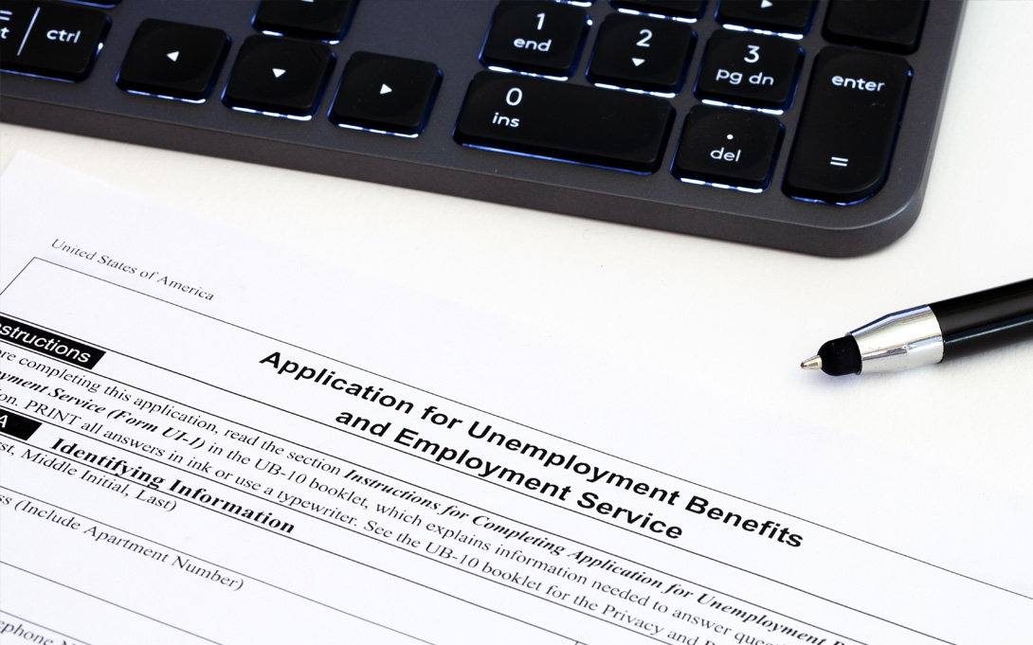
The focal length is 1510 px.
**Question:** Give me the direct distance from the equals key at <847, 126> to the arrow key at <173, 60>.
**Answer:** 11.6 cm

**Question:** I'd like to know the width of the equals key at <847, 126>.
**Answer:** 1.6 cm

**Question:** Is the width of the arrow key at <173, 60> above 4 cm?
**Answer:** nope

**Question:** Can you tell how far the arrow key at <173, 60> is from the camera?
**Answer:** 26.4 cm

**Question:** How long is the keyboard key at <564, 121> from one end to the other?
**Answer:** 3.5 cm

